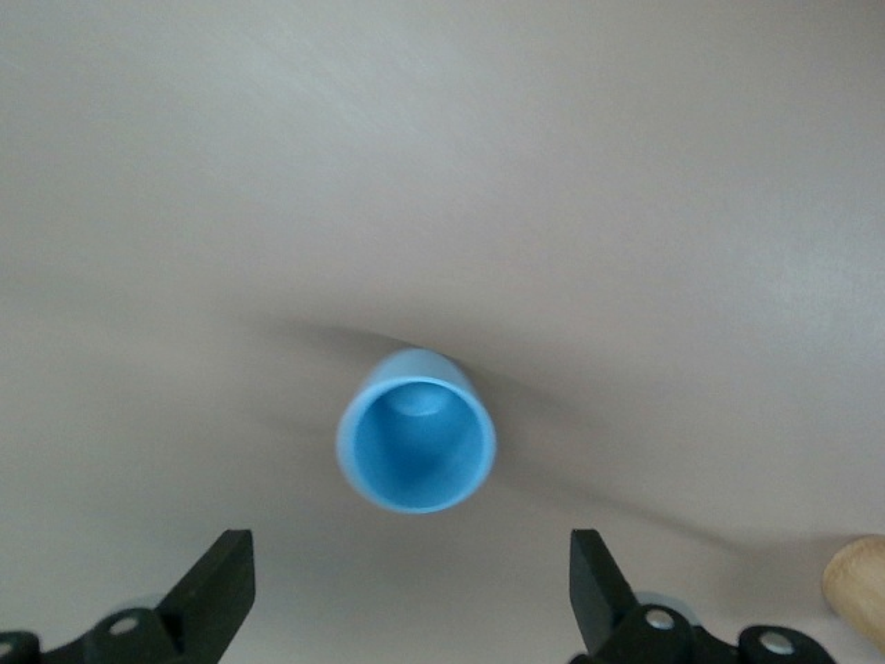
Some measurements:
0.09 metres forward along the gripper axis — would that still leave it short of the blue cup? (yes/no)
yes
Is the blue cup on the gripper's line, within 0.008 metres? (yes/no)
no
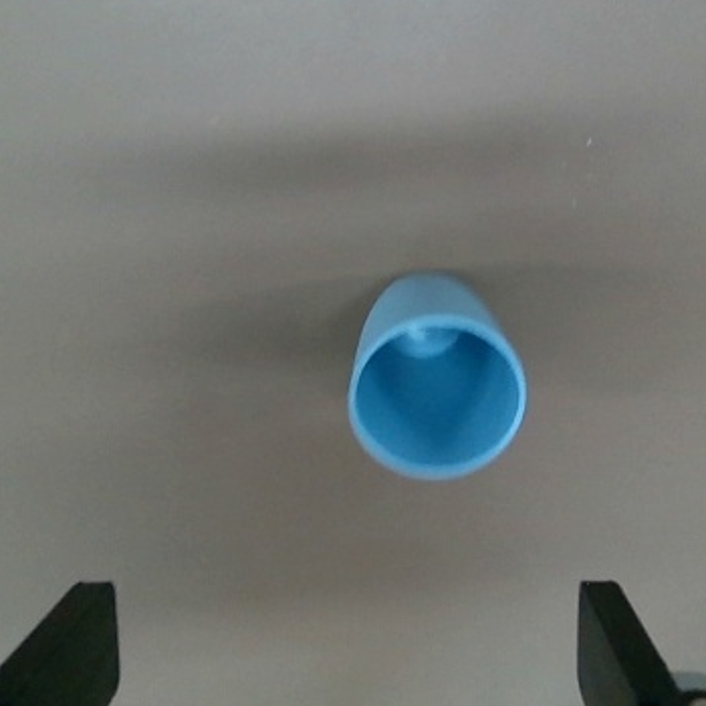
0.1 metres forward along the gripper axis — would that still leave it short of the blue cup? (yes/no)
yes
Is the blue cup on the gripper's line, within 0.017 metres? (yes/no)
no
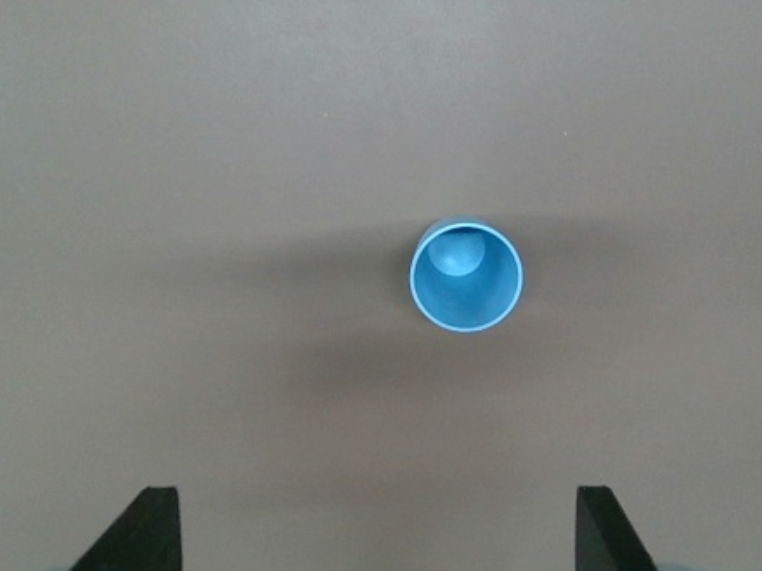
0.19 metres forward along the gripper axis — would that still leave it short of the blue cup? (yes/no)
yes
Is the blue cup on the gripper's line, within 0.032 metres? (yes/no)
no
